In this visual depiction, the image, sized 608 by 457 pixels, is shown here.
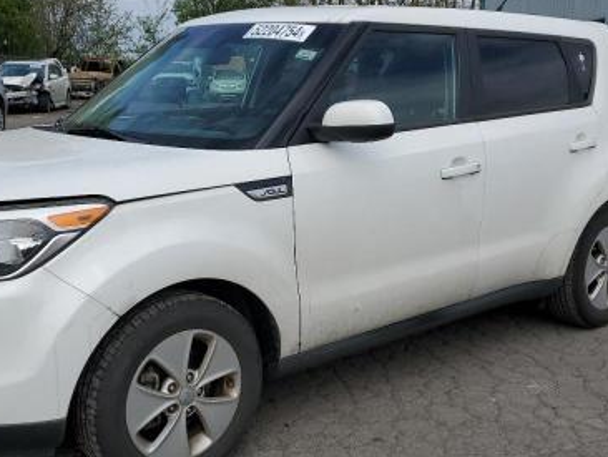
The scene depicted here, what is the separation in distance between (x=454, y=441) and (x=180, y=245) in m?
1.44

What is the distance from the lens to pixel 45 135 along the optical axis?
3678 mm

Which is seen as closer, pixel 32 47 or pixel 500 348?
pixel 500 348

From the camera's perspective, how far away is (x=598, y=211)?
4.72 metres

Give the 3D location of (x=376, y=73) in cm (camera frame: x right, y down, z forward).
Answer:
(31, -66, 367)

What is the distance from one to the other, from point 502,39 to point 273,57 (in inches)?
51.8

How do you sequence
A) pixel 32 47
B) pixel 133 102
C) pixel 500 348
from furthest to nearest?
pixel 32 47, pixel 500 348, pixel 133 102

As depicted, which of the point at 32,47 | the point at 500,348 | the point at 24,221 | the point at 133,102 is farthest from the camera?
the point at 32,47

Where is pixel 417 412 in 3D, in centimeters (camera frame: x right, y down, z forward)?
(50, 81, 375)

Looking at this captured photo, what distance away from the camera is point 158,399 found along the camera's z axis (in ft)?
9.60

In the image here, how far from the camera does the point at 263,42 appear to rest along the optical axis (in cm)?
369

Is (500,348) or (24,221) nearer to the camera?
(24,221)

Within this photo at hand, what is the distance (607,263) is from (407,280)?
1693 mm

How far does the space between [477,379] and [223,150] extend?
181 centimetres

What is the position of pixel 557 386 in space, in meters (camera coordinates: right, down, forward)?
(1.19, 0.74, 4.06)

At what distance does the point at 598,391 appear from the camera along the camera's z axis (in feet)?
13.1

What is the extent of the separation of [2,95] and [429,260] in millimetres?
13714

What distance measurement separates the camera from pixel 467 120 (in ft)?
13.1

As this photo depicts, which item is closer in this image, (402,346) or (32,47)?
(402,346)

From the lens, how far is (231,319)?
3.06m

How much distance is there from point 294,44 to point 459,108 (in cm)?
88

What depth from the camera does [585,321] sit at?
4.78 metres

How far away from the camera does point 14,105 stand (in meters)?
24.2
